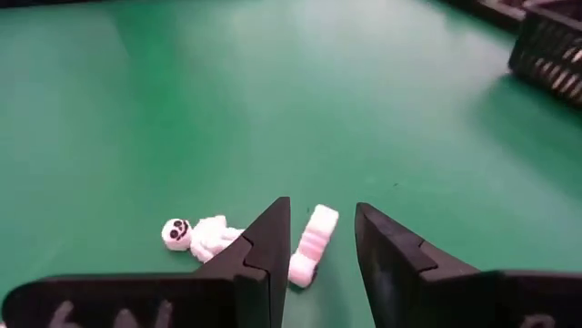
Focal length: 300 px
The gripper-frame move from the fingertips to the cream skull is two inches left, one inch down and zero inches forward.
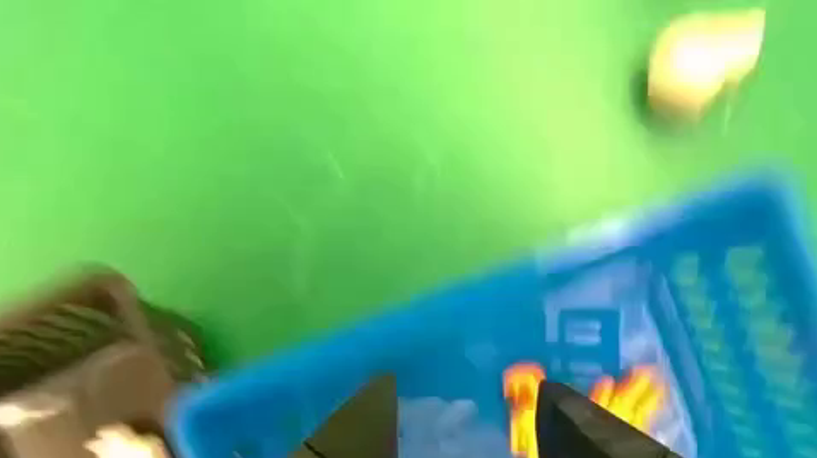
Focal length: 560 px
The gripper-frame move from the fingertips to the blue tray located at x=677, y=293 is three inches right, zero inches up and two inches forward.
